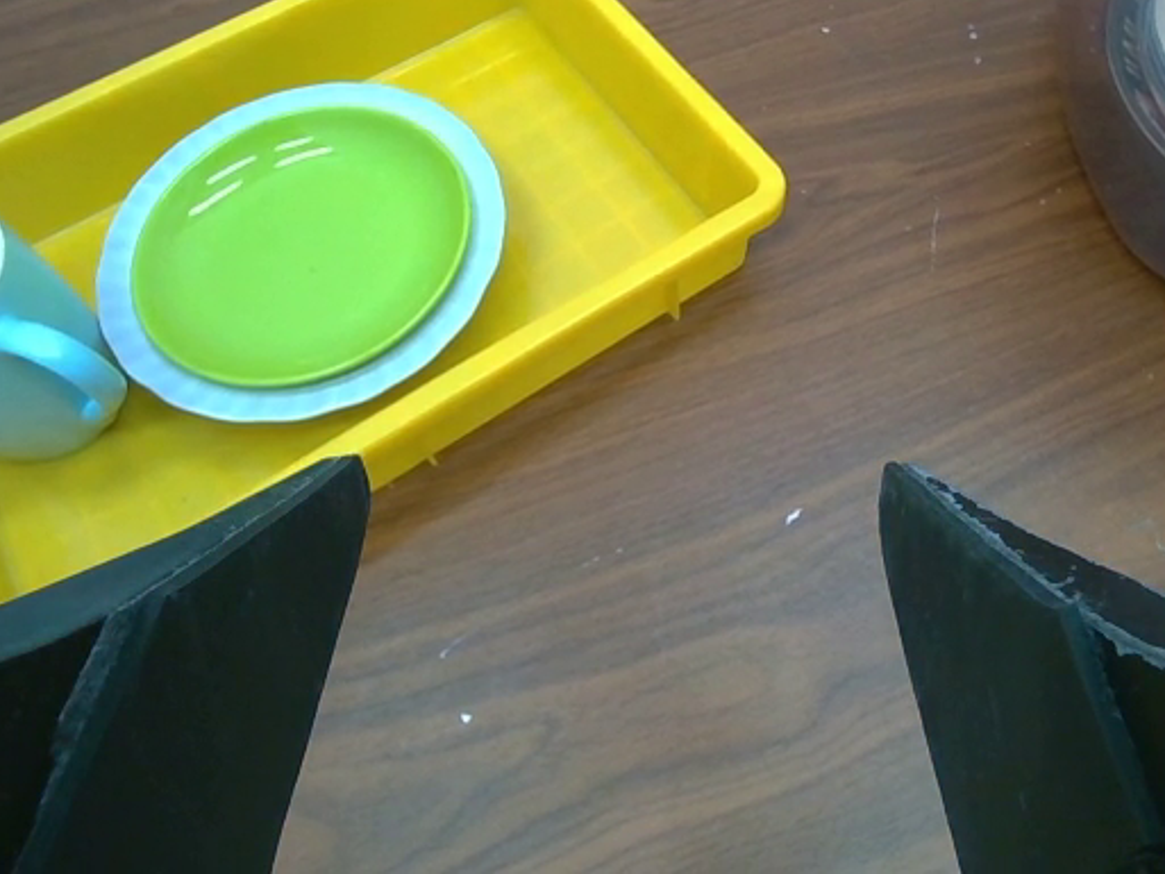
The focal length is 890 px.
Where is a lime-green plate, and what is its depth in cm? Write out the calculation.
Location: (307, 239)
Endpoints: (137, 246), (464, 246)
Size in the image = 464 - 137 = 327 px
Real size ≈ 14.8 cm
Depth = focal length * real size / size in the image = 890 * 14.8 / 327 = 40.3 cm
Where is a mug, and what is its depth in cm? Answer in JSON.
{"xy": [26, 384], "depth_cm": 32.9}
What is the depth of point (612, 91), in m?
0.460
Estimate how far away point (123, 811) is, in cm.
8.1
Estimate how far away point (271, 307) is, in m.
0.382
